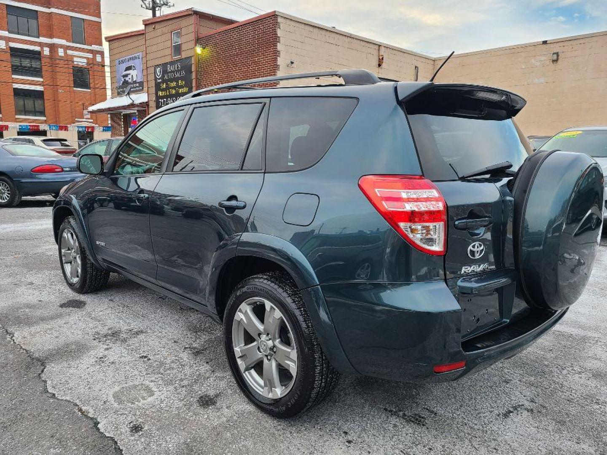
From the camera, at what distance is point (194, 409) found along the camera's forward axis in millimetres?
2396

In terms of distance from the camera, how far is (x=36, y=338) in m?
3.24

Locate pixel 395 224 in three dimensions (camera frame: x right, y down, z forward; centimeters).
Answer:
(38, -1, 183)

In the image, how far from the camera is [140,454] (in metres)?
2.04

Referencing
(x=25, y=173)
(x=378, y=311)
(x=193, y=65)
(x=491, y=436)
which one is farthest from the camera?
(x=193, y=65)

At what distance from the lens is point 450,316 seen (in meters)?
1.81

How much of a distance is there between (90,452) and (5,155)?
10163 millimetres

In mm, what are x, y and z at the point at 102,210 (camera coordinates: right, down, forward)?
(-1668, -145, 3682)

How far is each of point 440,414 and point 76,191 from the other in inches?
141

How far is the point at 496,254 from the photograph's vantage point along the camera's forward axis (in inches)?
81.1

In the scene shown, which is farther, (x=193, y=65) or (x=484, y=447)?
(x=193, y=65)

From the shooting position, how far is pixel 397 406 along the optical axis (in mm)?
2455

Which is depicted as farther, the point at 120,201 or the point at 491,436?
the point at 120,201

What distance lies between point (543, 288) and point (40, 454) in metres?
2.44

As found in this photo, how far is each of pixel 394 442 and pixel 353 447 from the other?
0.21m

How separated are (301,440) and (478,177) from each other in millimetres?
1533

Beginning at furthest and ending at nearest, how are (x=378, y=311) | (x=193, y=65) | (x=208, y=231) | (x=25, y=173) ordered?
(x=193, y=65)
(x=25, y=173)
(x=208, y=231)
(x=378, y=311)

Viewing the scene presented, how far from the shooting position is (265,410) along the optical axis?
233 centimetres

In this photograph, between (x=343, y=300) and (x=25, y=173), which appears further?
(x=25, y=173)

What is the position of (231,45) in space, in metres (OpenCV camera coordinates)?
(-2.41, -6.11, 14.88)

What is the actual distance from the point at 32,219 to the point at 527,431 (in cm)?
913

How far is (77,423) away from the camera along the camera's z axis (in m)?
2.25

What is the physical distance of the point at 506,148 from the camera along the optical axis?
7.99ft
